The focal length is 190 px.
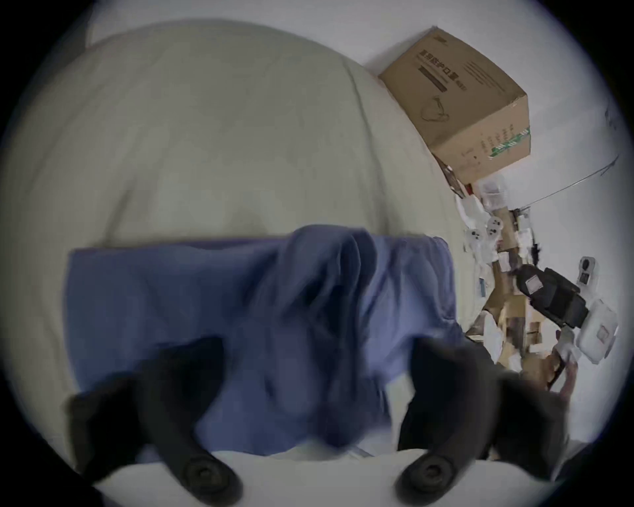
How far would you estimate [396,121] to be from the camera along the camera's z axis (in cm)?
42.8

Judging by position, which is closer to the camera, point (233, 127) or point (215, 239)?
point (215, 239)

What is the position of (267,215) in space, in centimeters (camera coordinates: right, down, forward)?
(-4.1, -3.2, 15.0)

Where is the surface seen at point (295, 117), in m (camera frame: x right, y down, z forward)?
(-0.029, -0.180, 0.203)

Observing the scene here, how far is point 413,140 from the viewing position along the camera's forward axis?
456 mm

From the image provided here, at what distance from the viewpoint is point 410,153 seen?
38.8 centimetres

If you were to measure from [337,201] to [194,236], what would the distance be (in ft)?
0.469

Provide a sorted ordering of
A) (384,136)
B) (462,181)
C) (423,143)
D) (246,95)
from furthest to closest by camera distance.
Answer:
(462,181) > (423,143) > (384,136) > (246,95)

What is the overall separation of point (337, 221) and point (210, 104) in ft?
0.658

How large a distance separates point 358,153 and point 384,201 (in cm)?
8.1

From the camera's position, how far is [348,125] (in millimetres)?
263

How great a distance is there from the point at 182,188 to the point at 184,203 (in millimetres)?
15

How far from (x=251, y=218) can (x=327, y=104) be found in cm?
26.2

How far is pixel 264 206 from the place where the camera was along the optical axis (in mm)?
150

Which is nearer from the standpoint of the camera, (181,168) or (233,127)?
(181,168)

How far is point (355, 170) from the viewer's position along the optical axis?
23.1 cm

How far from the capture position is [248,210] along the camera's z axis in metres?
0.142

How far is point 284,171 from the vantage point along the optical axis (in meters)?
0.170

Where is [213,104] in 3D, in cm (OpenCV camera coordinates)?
(-11.7, -17.0, 14.6)

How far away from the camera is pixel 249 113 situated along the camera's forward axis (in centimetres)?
16.7

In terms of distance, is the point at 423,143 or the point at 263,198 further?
the point at 423,143

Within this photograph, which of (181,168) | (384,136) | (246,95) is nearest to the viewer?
(181,168)
